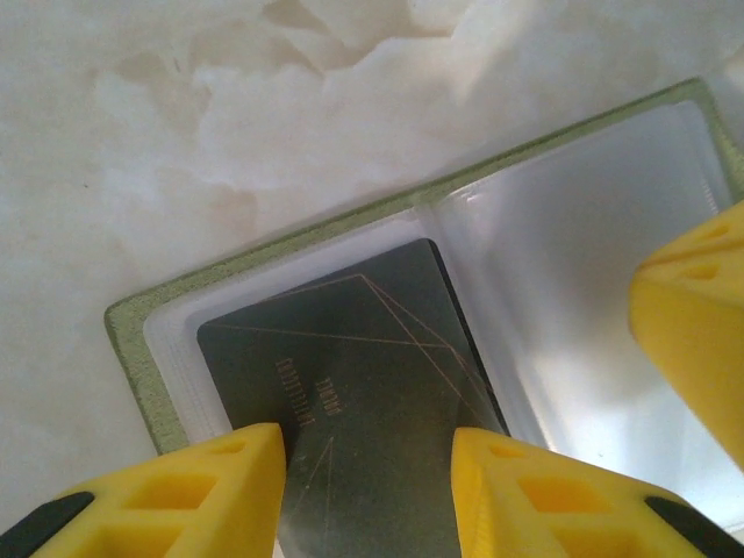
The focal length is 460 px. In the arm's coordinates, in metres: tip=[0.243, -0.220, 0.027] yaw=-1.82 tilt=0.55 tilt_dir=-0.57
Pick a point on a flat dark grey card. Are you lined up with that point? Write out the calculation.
Flat dark grey card: pixel (337, 360)
Going straight down, the gripper lands at: (364, 444)
Error right in the picture: about -0.006 m
Error up in the picture: about 0.018 m
Picture right, in the arm's axes = (cos(yaw), sin(yaw)) = (cos(-1.82), sin(-1.82)) = (-0.247, -0.969)
Picture up, in the arm's axes = (-sin(yaw), cos(yaw)) = (0.969, -0.247)
Move = error right * picture right + error up * picture up = -0.006 * (-0.247, -0.969) + 0.018 * (0.969, -0.247) = (0.019, 0.001) m
Target = tip + move = (0.243, -0.220) + (0.019, 0.001) = (0.262, -0.219) m
Distance to move = sqrt(0.019^2 + 0.001^2) = 0.019 m
Lined up (within 0.02 m)? 0.019 < 0.02, so yes
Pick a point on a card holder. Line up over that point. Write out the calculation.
Card holder: pixel (130, 349)
Going straight down, the gripper lands at: (364, 444)
Error right in the picture: about -0.052 m
Error up in the picture: about 0.020 m
Picture right, in the arm's axes = (cos(yaw), sin(yaw)) = (cos(-1.82), sin(-1.82)) = (-0.247, -0.969)
Picture up, in the arm's axes = (-sin(yaw), cos(yaw)) = (0.969, -0.247)
Move = error right * picture right + error up * picture up = -0.052 * (-0.247, -0.969) + 0.020 * (0.969, -0.247) = (0.032, 0.045) m
Target = tip + move = (0.243, -0.220) + (0.032, 0.045) = (0.275, -0.175) m
Distance to move = sqrt(0.032^2 + 0.045^2) = 0.055 m
Lined up already (within 0.02 m)? 0.055 >= 0.02, so no
